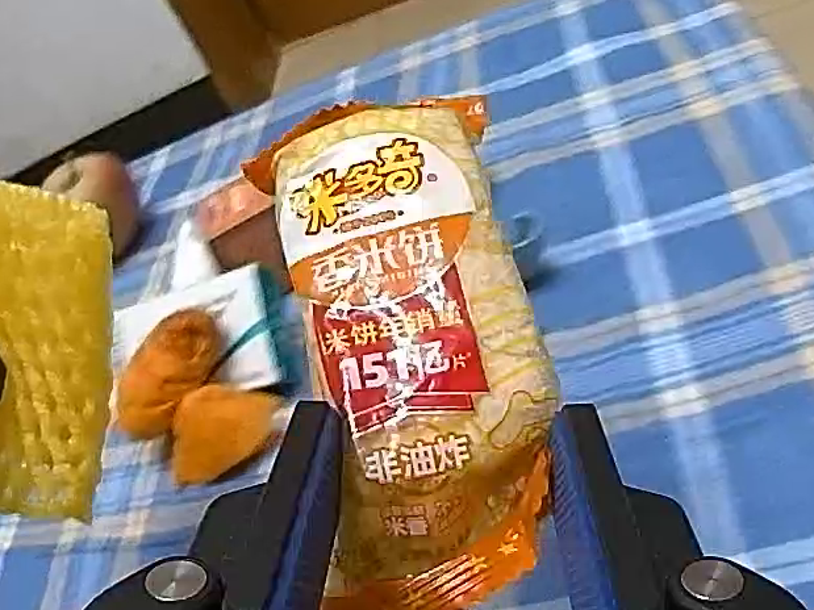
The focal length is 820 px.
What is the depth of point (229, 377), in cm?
31.0
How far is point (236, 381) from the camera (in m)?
0.309
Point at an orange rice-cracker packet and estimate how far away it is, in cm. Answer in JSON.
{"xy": [426, 356], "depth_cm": 12.1}
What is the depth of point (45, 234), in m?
0.173
